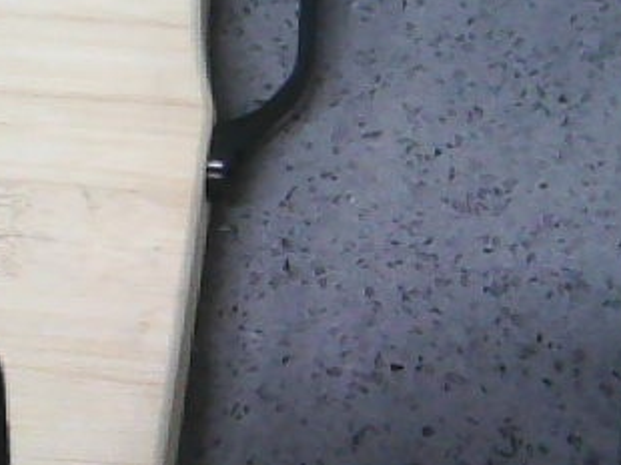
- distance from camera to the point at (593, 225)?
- 22.3 cm
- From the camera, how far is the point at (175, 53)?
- 21.7 cm
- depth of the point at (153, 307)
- 20.0 cm
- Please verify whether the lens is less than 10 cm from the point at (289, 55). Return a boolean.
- false
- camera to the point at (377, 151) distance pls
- 22.9 cm
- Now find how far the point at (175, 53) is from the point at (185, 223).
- 4.0 cm
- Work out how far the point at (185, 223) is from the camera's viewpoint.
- 20.5 cm
